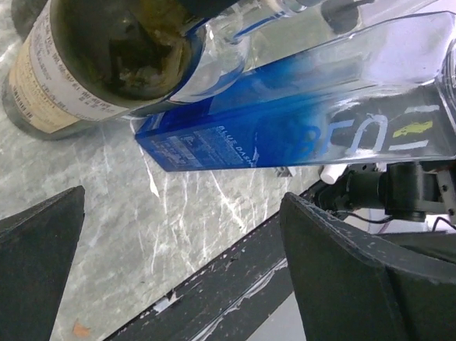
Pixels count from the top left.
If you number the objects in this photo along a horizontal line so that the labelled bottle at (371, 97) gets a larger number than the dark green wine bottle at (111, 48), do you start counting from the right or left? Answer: left
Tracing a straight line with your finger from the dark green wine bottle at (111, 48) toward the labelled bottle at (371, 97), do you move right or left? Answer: right
